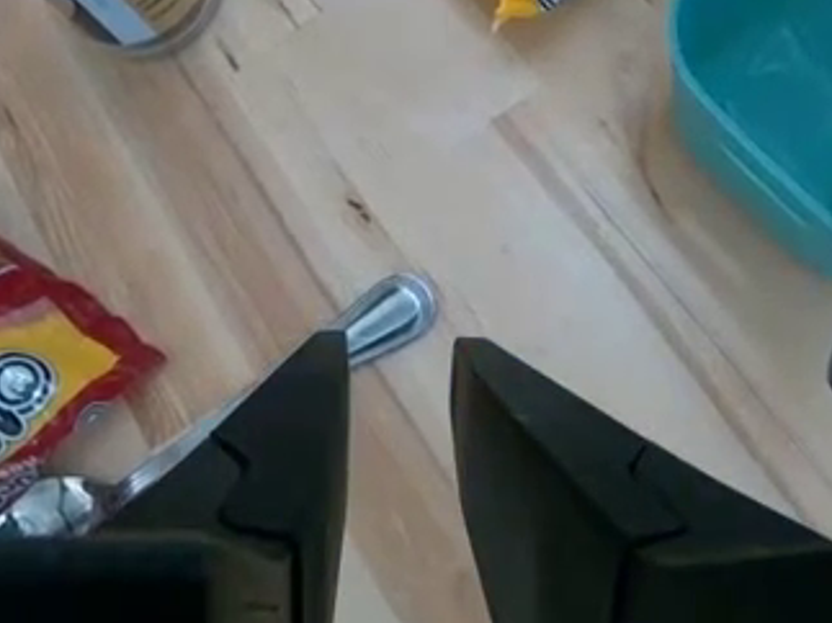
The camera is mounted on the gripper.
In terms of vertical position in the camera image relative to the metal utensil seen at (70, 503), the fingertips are further up.
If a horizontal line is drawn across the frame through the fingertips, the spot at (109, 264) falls above it.
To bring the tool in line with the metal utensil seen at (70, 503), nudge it left.
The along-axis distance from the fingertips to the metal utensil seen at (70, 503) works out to 0.120 m.
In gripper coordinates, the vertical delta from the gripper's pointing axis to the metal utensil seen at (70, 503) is 0.118 m down.
